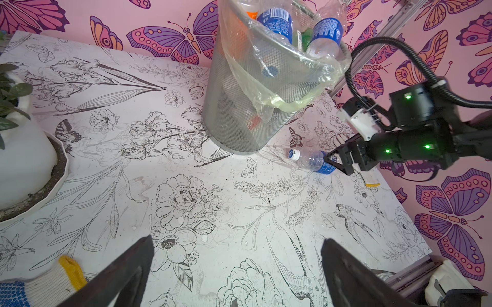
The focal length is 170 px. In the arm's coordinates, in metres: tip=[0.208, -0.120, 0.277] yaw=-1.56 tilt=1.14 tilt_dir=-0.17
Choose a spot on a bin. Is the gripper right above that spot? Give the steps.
Bin: pixel (234, 106)
Spot straight below the gripper: (182, 275)
Gap right in the image ≈ 0.038 m
Gap up in the image ≈ 0.260 m
Image right, in the arm's axes = (cos(yaw), sin(yaw)) = (cos(-1.56), sin(-1.56)) = (0.011, -1.000)
Image up, in the arm's axes = (-sin(yaw), cos(yaw)) = (1.000, 0.011)
Move = gap right × image right + gap up × image up = 0.038 × (0.011, -1.000) + 0.260 × (1.000, 0.011) = (0.260, -0.035) m
Target = tip + move = (0.208, -0.120) + (0.260, -0.035) = (0.468, -0.155) m
Length of the move = √(0.260² + (-0.035)²) = 0.262 m
Lined up (within 0.02 m)? 0.262 ≥ 0.02, so no
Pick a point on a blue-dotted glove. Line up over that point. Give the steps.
Blue-dotted glove: pixel (40, 287)
Spot straight below the gripper: (182, 275)
Gap right in the image ≈ -0.188 m
Gap up in the image ≈ -0.017 m
Image right, in the arm's axes = (cos(yaw), sin(yaw)) = (cos(-1.56), sin(-1.56)) = (0.011, -1.000)
Image up, in the arm's axes = (-sin(yaw), cos(yaw)) = (1.000, 0.011)
Move = gap right × image right + gap up × image up = -0.188 × (0.011, -1.000) + (-0.017) × (1.000, 0.011) = (-0.019, 0.188) m
Target = tip + move = (0.208, -0.120) + (-0.019, 0.188) = (0.189, 0.068) m
Length of the move = √((-0.019)² + 0.188²) = 0.189 m
Lined up before moving (within 0.02 m)? 0.189 ≥ 0.02, so no
